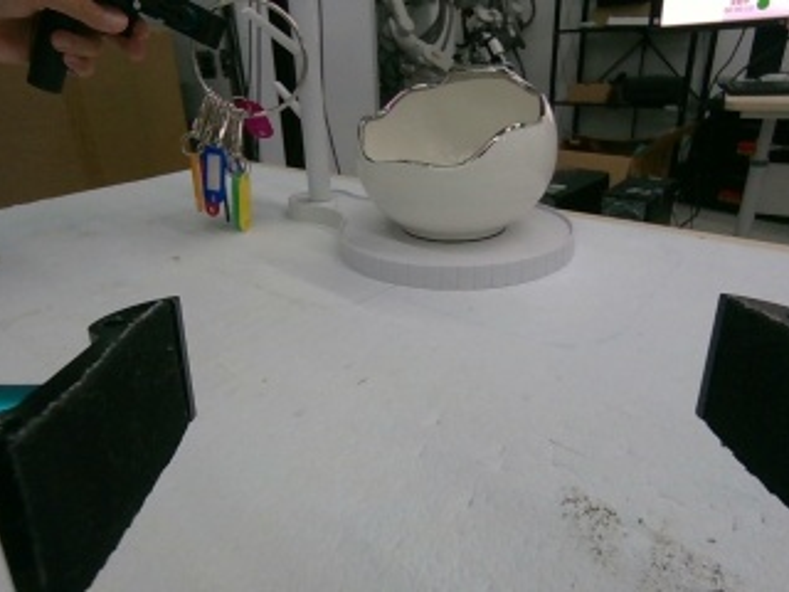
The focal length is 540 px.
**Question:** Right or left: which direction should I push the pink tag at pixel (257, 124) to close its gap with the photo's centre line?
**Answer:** right

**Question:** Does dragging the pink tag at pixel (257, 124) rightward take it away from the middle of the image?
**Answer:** no

